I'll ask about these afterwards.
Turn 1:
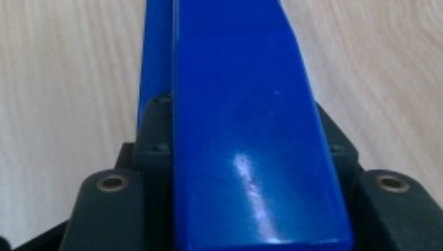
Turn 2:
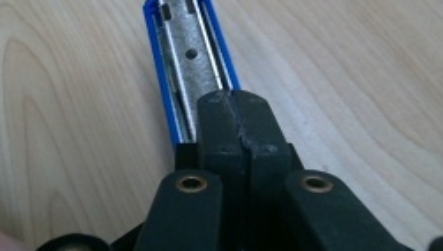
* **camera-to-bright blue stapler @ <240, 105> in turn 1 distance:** 8 centimeters
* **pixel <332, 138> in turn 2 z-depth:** 15 centimeters
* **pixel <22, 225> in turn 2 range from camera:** 14 centimeters
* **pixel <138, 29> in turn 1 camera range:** 15 centimeters
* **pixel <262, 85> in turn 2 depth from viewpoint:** 16 centimeters
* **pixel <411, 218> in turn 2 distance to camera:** 13 centimeters
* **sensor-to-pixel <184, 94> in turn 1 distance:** 8 centimeters
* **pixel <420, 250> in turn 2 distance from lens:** 13 centimeters
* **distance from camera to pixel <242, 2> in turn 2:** 18 centimeters
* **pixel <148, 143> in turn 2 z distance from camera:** 15 centimeters
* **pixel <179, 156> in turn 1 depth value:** 7 centimeters
